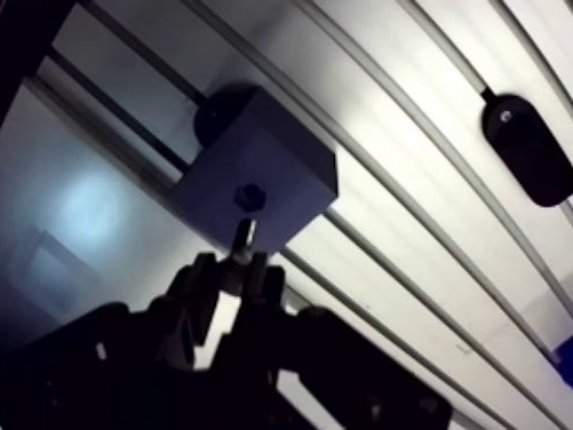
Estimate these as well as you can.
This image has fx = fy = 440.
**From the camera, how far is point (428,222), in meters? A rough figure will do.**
0.34 meters.

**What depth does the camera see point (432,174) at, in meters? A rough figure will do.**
0.31 meters.

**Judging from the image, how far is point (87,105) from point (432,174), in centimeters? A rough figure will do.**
27 centimeters.

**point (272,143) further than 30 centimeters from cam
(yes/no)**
No.

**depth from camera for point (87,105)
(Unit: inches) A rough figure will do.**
12 inches.

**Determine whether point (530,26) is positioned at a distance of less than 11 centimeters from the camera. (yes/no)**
No.

